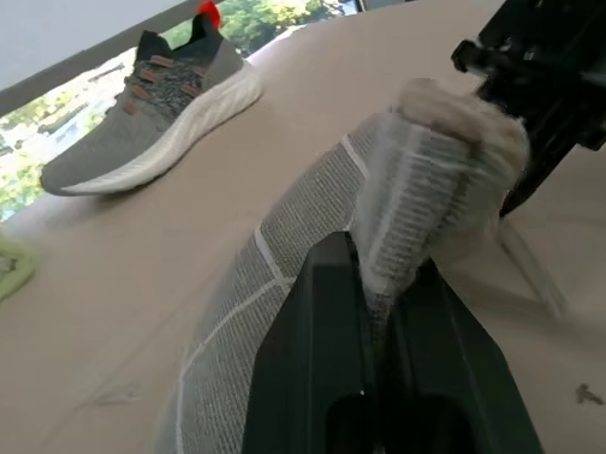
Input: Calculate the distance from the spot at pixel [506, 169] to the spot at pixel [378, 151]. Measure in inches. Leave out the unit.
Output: 0.7
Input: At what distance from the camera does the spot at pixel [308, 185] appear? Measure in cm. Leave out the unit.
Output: 12.6
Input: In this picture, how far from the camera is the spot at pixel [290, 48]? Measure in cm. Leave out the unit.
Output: 58.5
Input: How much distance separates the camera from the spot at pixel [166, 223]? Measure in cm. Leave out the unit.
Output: 35.3
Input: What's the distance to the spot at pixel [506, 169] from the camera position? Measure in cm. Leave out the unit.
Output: 6.5
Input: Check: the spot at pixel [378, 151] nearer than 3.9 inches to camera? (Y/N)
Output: Y
